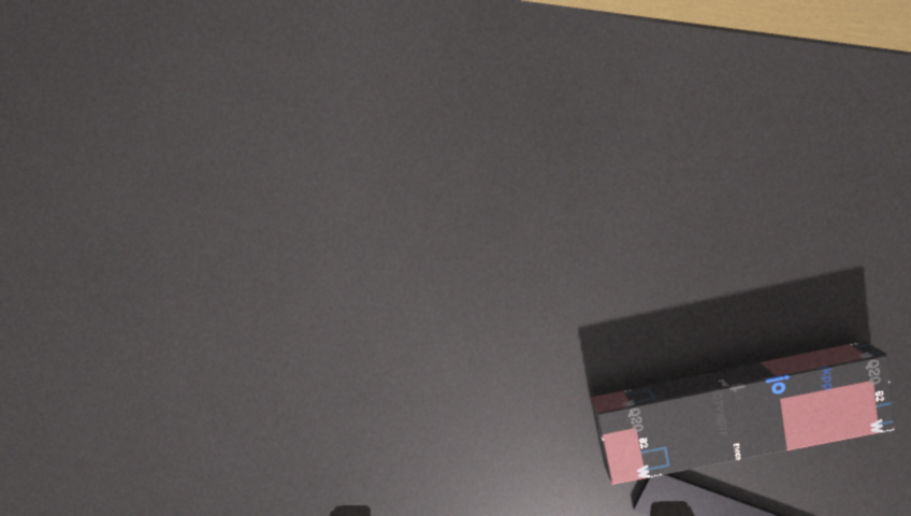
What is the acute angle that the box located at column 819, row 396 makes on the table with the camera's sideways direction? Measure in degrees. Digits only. 14
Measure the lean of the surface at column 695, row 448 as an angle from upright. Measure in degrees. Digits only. 90
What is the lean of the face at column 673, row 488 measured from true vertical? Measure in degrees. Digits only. 90
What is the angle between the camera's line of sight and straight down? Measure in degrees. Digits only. 13
